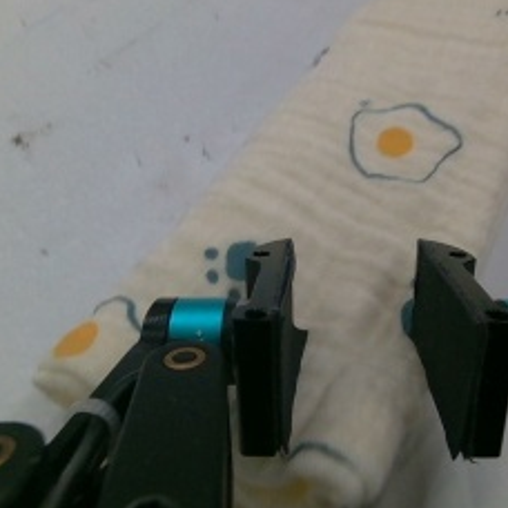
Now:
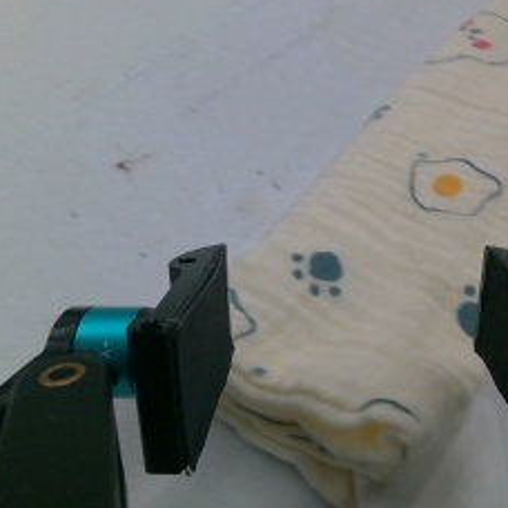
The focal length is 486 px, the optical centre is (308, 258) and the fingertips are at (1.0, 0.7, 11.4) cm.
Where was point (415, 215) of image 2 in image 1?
[355, 184]
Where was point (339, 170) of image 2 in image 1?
[263, 133]
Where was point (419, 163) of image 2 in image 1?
[362, 115]
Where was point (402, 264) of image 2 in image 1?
[337, 251]
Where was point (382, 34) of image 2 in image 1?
out of view
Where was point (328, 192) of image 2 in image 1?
[249, 162]
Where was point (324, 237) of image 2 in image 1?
[243, 222]
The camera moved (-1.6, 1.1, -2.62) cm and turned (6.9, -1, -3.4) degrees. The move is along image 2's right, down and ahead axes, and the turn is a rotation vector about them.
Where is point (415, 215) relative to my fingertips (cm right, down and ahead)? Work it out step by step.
Match in image 1: (355, 184)
Lens distortion: small
Corrected for the turn = (355, 184) rotated by (-6.9, 1, 3.4) degrees = (366, 246)
Disparity in x = 366 - 415 = -49 px
Pixels from centre = 366 - 308 = 58 px
Depth = (focal length * move right - pixels from centre * move ahead) / disparity = (486 * (-1.6) - 58 * (-2.62)) / (-49) = (-777.6 - (-151.96)) / (-49) = -625.64 / (-49) = 12.8 cm
Right of the camera = (x - centre x) * depth / focal length = (415 - 308) * 12.8 / 486 = 2.8 cm
Down from the camera = (y - centre y) * depth / focal length = (215 - 258) * 12.8 / 486 = -1.1 cm
Offset = (right, down, depth) - fingertips = (2.8, -1.1, 12.8) - (1.0, 0.7, 11.4) = (1.8, -1.8, 1.4) cm
Would the fingertips close on that exact spot? no
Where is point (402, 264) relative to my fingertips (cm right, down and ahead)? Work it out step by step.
Match in image 1: (337, 251)
Lens distortion: small
Corrected for the turn = (337, 251) rotated by (-6.9, 1, 3.4) degrees = (344, 312)
Disparity in x = 344 - 402 = -58 px
Pixels from centre = 344 - 308 = 36 px
Depth = (focal length * move right - pixels from centre * move ahead) / disparity = (486 * (-1.6) - 36 * (-2.62)) / (-58) = (-777.6 - (-94.32)) / (-58) = -683.28 / (-58) = 11.8 cm
Right of the camera = (x - centre x) * depth / focal length = (402 - 308) * 11.8 / 486 = 2.3 cm
Down from the camera = (y - centre y) * depth / focal length = (264 - 258) * 11.8 / 486 = 0.1 cm
Offset = (right, down, depth) - fingertips = (2.3, 0.1, 11.8) - (1.0, 0.7, 11.4) = (1.3, -0.6, 0.4) cm
Would the fingertips close on that exact spot? maybe
